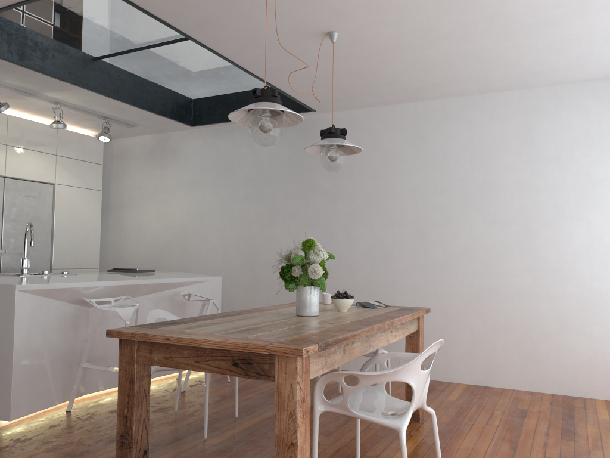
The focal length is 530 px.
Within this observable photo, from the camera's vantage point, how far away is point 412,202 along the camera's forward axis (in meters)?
4.82

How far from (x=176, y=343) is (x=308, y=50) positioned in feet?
7.80

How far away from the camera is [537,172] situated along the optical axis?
4364 millimetres

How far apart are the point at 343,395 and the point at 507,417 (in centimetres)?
187

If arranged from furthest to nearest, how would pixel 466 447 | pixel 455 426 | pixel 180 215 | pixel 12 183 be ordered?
pixel 180 215 > pixel 12 183 > pixel 455 426 > pixel 466 447

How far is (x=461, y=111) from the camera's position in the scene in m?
4.67

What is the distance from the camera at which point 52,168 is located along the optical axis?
566 centimetres

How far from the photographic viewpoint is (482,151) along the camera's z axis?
15.0 feet

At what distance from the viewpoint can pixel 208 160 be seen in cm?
589

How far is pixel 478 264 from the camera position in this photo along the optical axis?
14.9ft

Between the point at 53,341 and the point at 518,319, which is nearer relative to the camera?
the point at 53,341

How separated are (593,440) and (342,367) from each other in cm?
234

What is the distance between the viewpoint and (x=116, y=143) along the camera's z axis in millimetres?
6546

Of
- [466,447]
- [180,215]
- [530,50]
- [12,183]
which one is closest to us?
[466,447]

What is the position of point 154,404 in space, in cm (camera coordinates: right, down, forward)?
(-108, 125, 378)

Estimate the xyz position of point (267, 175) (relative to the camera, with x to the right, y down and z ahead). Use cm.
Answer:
(-39, -56, 553)

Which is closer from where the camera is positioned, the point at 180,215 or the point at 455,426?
the point at 455,426

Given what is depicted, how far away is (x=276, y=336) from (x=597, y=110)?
11.3 ft

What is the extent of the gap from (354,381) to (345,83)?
8.29ft

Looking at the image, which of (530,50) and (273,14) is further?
(530,50)

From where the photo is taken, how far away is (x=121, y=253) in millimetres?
6405

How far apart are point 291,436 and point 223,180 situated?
13.6 ft

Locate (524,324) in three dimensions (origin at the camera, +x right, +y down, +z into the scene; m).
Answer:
(1.80, 0.78, 4.34)
